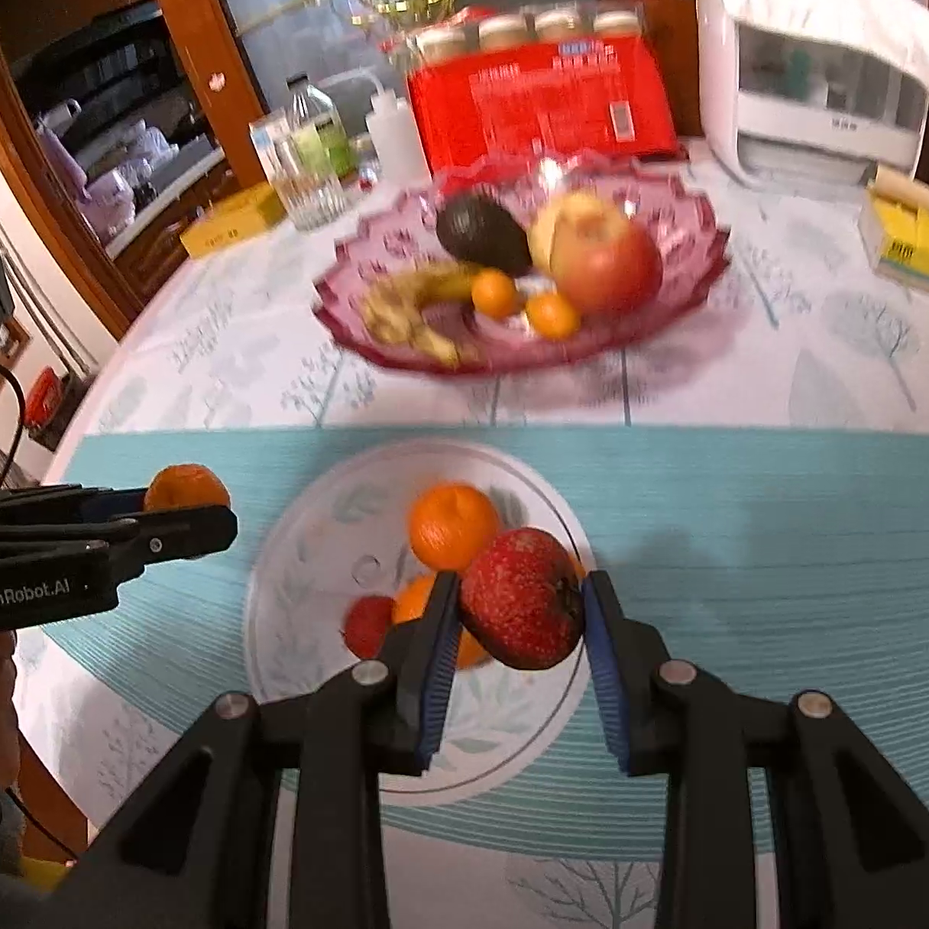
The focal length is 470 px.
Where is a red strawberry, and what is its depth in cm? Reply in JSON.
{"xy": [521, 603], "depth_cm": 10.6}
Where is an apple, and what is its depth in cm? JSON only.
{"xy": [606, 265], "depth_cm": 23.9}
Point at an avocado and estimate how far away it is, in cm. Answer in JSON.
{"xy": [474, 227], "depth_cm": 31.6}
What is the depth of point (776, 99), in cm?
30.0
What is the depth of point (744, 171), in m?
0.393
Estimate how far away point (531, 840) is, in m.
0.156
